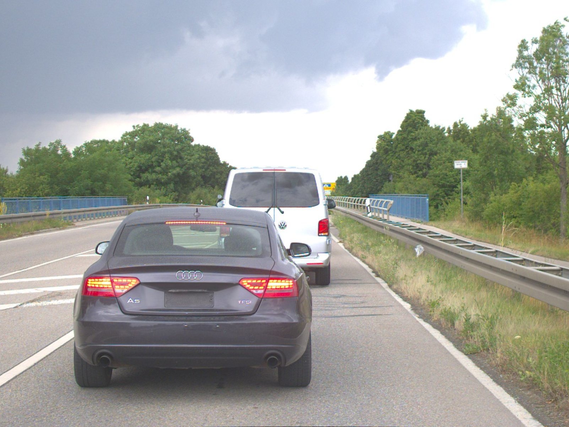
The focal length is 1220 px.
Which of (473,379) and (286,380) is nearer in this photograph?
(286,380)

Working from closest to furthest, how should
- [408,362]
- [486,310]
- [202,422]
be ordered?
1. [202,422]
2. [408,362]
3. [486,310]

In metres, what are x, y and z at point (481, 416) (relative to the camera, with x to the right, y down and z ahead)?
(1.37, 1.40, 8.45)

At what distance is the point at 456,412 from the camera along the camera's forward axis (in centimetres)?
856

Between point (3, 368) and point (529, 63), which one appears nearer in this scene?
point (3, 368)

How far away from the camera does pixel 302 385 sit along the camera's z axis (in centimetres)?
902

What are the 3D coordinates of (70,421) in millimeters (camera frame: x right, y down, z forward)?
(-1450, 1405, 8301)

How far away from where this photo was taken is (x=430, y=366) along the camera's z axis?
10822 millimetres

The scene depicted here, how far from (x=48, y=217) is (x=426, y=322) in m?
35.7

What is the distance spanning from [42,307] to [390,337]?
542 cm

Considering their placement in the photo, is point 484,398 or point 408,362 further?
point 408,362

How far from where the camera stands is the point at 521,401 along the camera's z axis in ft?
29.8

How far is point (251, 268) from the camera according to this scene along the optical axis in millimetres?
8633

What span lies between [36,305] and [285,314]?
8.58 metres

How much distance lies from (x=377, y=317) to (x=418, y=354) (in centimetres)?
343

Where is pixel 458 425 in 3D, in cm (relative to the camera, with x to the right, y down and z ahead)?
(116, 140, 811)

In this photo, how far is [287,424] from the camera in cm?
815

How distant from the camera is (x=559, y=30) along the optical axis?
114 ft

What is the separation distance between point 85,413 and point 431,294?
9.12 meters

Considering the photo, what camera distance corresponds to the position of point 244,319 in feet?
28.0

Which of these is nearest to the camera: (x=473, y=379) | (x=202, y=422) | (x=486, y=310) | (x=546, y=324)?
(x=202, y=422)

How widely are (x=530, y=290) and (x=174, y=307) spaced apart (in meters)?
5.32

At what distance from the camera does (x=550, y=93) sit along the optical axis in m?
33.4
